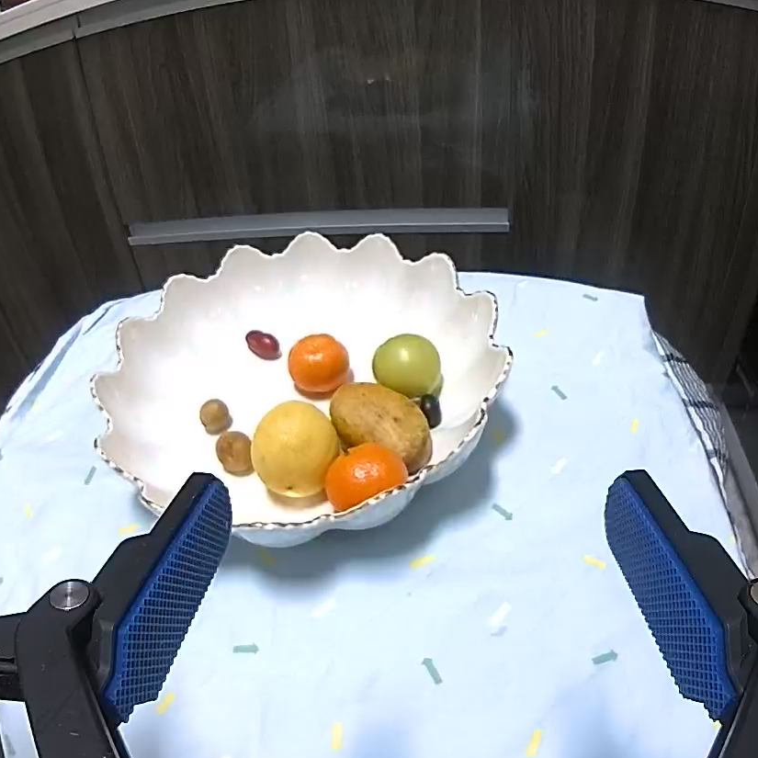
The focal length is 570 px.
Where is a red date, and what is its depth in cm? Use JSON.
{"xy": [262, 344], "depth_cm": 44.3}
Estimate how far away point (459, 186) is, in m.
0.74
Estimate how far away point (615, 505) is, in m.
0.11
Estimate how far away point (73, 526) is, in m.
0.32
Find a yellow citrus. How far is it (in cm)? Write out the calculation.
Location: (294, 447)
Opposite edges: (279, 496), (310, 404)
Span in pixels = sqrt((310 - 279)**2 + (496 - 404)**2) = 97 px
Actual span ~ 5.9 cm
Depth = focal length * actual span / span in pixels = 570 * 5.9 / 97 = 34.7 cm
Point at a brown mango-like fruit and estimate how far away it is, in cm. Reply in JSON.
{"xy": [381, 422], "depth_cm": 34.8}
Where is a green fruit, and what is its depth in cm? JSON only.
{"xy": [406, 363], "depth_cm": 37.9}
